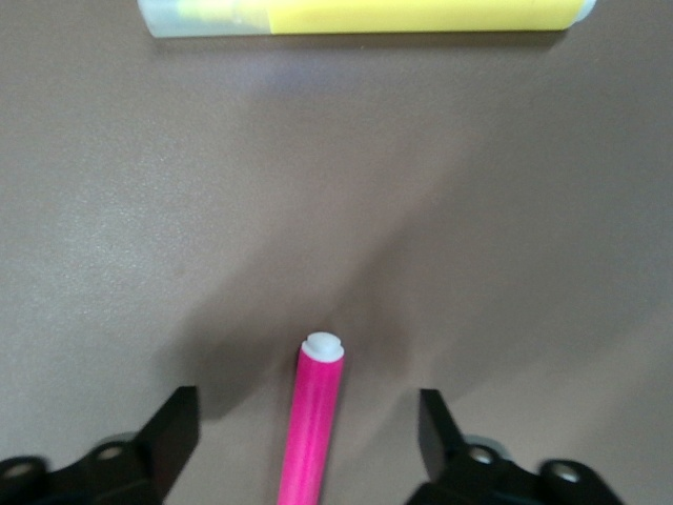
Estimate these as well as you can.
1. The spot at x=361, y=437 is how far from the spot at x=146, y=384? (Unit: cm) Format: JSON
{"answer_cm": 8.4}
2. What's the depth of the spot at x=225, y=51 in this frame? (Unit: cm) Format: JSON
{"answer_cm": 12.6}
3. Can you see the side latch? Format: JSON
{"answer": false}
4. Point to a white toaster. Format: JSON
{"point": null}
